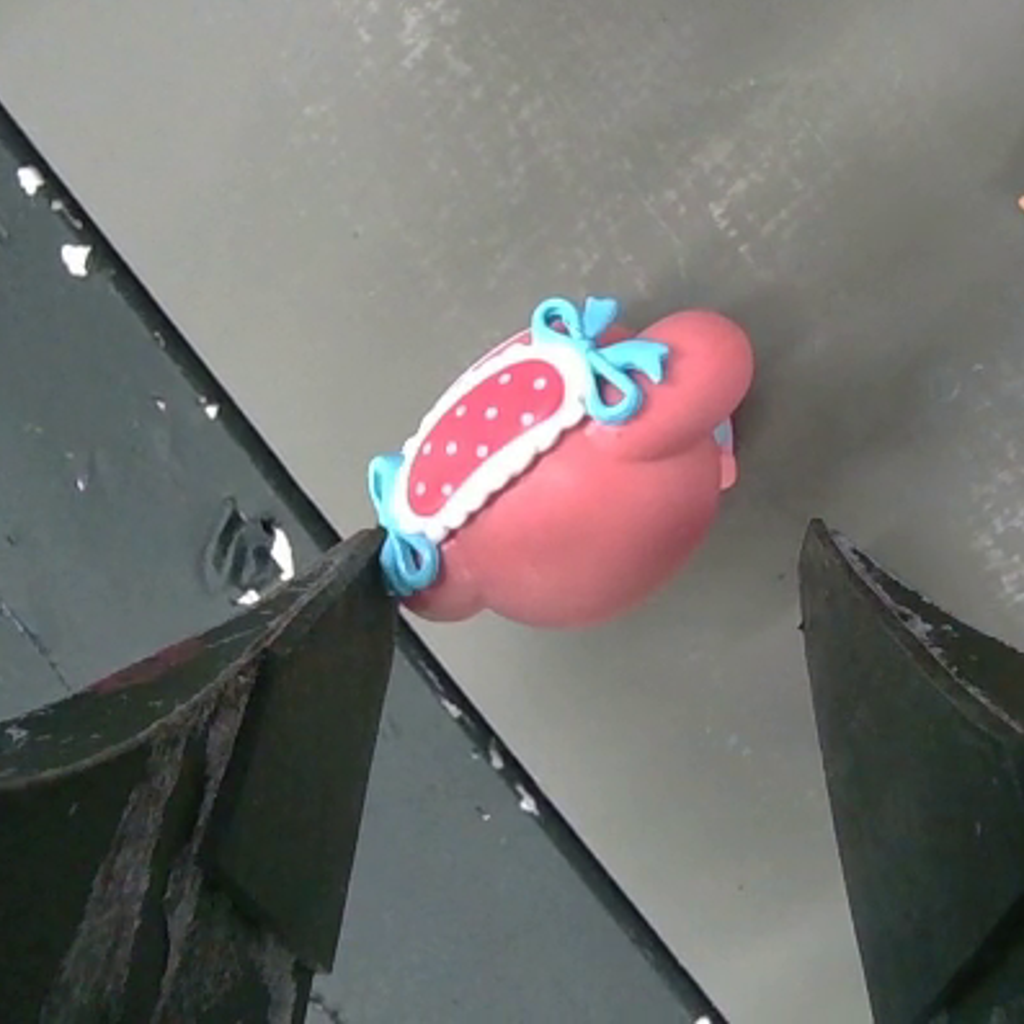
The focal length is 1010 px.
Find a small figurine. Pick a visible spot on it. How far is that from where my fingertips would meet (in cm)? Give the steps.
Where the fingertips would meet: at (601, 551), depth ≈ 14.9 cm
Small figurine: at (555, 488), depth ≈ 12.2 cm
Ahead = object depth - fingertip depth = 12.2 - 14.9 = -2.7 cm
Right of the fingertips ≈ -0.5 cm
Down from the fingertips ≈ -1.1 cm
Total distance = sqrt(ahead^2 + right^2 + down^2) = sqrt((-2.7)^2 + (-0.5)^2 + (-1.1)^2) = 3.0 cm
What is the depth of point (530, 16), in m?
0.167
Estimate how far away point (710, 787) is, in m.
0.181
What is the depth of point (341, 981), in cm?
20.0
